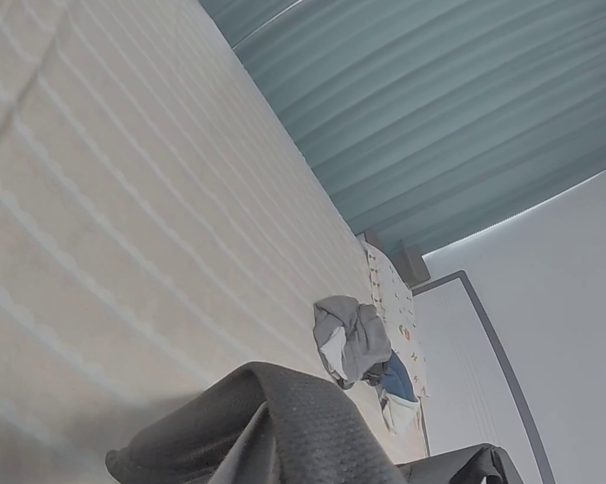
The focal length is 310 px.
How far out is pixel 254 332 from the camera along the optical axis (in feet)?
1.662

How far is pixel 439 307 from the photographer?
158.9cm

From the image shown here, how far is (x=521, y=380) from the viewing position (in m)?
1.047

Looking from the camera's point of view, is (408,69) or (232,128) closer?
(232,128)

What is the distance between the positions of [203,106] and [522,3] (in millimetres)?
1716

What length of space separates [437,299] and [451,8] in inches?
61.06

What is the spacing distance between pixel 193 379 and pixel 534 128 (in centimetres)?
206.4

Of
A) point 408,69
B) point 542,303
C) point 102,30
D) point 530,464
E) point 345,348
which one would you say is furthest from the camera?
point 408,69

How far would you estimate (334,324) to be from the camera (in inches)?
28.83

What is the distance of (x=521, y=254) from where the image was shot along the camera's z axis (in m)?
1.550

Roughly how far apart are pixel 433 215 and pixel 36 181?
1.976 meters

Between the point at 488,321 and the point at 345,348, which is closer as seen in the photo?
the point at 345,348

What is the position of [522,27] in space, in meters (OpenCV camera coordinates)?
(1.160, -1.132, 1.202)

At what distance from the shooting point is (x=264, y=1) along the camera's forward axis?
1278 mm

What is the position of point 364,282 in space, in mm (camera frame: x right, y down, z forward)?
(272, 179, 1329)

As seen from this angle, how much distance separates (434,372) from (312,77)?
1578 mm

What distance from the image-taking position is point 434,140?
161.1cm

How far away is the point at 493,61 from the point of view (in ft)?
4.361

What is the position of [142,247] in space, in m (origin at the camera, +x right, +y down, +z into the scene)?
(-0.207, 0.007, 0.368)

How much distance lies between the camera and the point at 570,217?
1.493 m

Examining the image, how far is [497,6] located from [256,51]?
1.278m

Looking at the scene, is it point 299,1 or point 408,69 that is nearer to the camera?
point 299,1

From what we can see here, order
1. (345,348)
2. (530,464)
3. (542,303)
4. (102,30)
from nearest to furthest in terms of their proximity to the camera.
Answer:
1. (102,30)
2. (345,348)
3. (530,464)
4. (542,303)
